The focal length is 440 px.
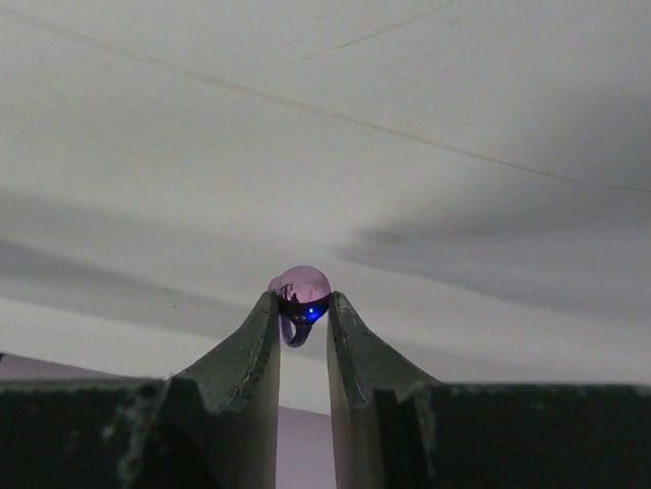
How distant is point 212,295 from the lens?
237 millimetres

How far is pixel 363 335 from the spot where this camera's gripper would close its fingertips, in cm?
5.1

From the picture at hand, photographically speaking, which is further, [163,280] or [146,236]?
[163,280]

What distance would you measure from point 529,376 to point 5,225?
320 millimetres

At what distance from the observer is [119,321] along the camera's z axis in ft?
0.98

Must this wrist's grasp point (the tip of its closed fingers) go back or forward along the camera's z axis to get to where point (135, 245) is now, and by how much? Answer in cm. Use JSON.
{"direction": "forward", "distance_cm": 4.5}

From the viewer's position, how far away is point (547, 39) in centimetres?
9.2

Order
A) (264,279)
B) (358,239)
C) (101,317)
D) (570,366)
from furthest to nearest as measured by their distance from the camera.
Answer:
(101,317) > (570,366) > (264,279) > (358,239)

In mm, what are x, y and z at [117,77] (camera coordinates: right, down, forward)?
(-54, -43, 111)

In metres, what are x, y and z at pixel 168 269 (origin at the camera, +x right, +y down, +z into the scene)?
(-0.078, 0.012, 0.213)

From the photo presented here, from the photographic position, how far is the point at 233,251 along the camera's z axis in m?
0.19

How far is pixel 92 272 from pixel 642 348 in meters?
0.29

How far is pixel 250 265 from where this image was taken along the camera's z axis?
0.20m

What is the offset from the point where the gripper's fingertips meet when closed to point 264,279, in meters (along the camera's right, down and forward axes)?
(-0.023, -0.001, 0.062)

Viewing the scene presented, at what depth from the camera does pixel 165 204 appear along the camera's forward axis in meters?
0.16

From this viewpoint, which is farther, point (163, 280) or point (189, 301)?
point (189, 301)

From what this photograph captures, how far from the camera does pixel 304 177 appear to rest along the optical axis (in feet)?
0.46

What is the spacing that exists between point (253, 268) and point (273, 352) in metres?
0.12

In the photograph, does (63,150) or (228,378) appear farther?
(63,150)

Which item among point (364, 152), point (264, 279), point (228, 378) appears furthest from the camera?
point (264, 279)

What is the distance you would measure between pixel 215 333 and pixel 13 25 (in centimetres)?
22.6

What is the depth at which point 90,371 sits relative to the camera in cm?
48.9

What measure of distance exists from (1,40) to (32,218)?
100mm

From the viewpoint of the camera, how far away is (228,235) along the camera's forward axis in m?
0.18

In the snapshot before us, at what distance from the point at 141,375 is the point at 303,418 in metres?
0.21

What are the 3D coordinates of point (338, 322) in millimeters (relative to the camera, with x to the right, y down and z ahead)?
(3, 19, 108)

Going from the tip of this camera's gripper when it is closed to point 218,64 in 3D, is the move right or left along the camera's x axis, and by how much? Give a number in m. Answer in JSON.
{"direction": "left", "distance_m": 0.019}
